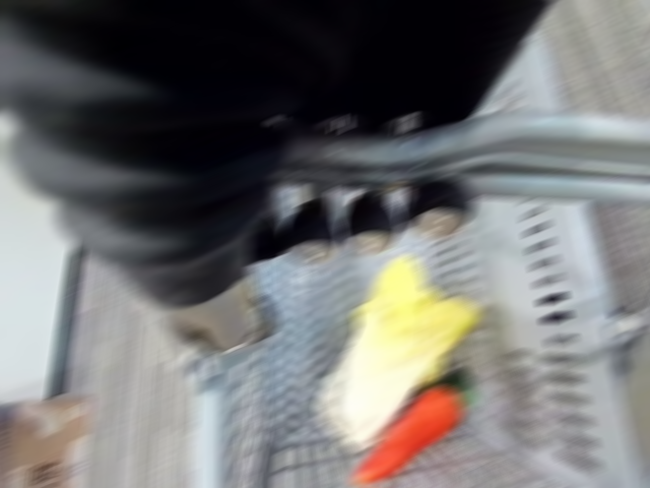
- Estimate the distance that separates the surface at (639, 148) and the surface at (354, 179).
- about 7.5 cm
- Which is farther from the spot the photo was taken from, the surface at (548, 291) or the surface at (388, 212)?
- the surface at (548, 291)
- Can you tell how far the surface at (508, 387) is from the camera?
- about 27.0 cm
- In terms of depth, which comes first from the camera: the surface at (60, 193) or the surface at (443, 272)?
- the surface at (60, 193)
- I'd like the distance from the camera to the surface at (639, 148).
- about 7.9 cm
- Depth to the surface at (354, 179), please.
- about 8.3 cm
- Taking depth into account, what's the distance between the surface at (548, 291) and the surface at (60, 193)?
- about 27.9 cm
